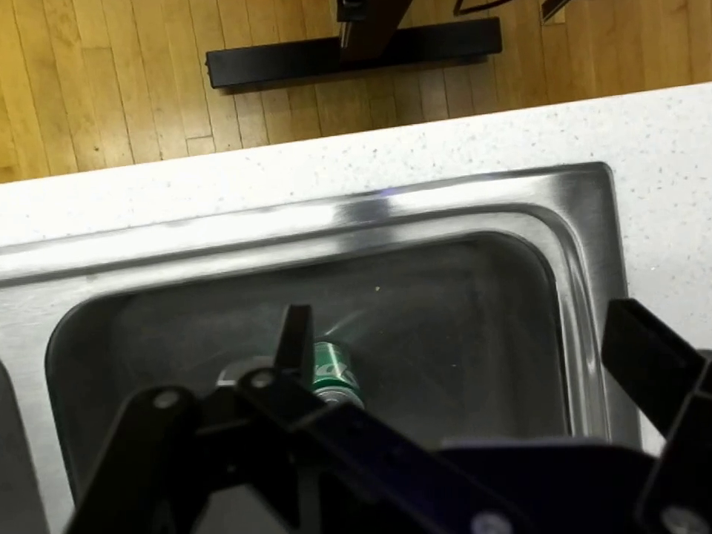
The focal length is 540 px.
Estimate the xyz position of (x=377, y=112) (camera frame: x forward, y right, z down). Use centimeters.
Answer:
(120.2, 4.7, -34.2)

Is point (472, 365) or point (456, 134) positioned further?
point (472, 365)

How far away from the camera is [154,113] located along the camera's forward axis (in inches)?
45.28

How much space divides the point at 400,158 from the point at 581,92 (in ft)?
3.482

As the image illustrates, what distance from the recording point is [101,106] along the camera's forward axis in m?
1.137

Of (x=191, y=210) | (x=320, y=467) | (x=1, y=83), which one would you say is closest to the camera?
(x=320, y=467)

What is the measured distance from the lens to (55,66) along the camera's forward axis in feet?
3.667

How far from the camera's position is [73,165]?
3.759 ft

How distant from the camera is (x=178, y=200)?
35.2 centimetres

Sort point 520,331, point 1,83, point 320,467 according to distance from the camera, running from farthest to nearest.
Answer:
point 1,83
point 520,331
point 320,467

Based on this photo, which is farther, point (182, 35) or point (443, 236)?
point (182, 35)

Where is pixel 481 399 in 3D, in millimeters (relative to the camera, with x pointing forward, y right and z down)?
(521, 120, 127)

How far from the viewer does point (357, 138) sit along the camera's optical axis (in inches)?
14.29

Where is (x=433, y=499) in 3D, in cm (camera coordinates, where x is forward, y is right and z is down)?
(7.4, 1.1, 3.2)

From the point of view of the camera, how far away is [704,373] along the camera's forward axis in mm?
119

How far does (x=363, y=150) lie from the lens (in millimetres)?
365

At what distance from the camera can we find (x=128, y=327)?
466 millimetres

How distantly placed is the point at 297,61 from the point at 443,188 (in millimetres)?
859

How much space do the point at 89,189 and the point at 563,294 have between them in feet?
1.084

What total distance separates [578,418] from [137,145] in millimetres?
1046

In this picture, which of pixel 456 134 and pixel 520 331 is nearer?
pixel 456 134

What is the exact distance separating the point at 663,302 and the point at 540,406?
12.8 cm

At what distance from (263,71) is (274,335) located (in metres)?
0.790
